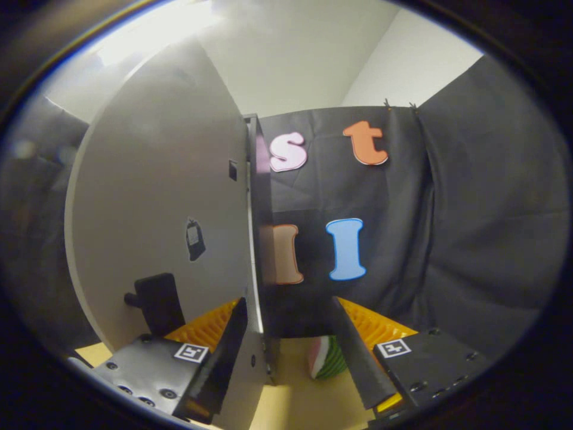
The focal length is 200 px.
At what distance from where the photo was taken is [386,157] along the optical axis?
0.78 metres

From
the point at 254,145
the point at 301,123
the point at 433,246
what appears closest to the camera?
the point at 254,145

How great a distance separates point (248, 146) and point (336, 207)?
1.645 ft

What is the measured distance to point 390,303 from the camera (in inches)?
27.57

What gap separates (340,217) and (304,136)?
477mm

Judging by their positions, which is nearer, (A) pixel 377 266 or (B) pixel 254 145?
(B) pixel 254 145

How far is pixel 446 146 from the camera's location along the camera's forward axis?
1.934 feet

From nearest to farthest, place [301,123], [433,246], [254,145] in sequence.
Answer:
[254,145] → [433,246] → [301,123]

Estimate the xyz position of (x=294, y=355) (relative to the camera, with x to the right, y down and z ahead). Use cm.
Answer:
(2.3, 51.4, 47.0)

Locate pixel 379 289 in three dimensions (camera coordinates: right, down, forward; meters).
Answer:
(0.399, 0.361, 0.712)

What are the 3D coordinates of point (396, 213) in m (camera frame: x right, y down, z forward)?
(0.465, -0.012, 0.736)

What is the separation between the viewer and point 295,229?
0.82 meters

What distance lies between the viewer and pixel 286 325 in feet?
2.48

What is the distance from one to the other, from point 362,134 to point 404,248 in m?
0.63

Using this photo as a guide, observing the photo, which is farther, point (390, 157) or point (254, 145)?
point (390, 157)

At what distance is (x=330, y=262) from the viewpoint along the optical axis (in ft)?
2.59

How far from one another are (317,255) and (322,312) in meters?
0.30

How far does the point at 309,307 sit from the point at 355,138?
91.5cm

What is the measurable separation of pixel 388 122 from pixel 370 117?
0.324 ft

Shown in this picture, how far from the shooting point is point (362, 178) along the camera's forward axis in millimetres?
798

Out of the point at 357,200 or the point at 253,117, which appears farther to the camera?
the point at 357,200

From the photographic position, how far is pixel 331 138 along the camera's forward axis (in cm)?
85.3

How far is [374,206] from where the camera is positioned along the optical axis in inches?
30.56
